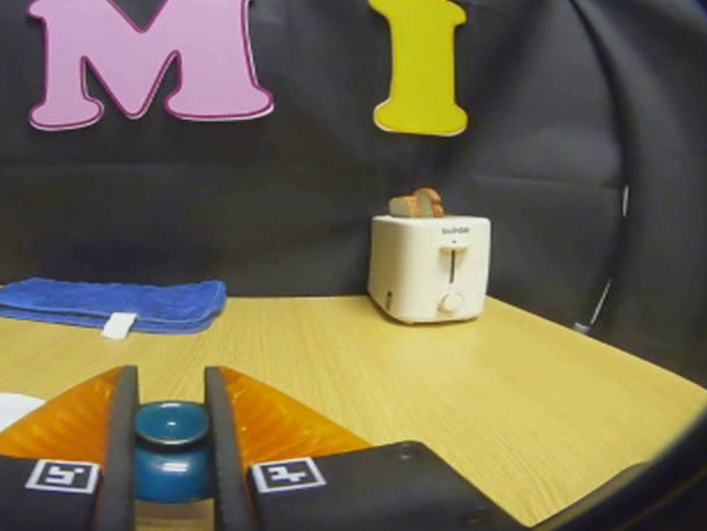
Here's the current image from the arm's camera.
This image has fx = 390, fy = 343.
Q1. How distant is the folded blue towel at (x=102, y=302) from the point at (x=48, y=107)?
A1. Approx. 34.2 cm

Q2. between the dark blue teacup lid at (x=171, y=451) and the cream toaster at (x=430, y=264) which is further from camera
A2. The cream toaster

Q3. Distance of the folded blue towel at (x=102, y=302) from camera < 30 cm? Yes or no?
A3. No

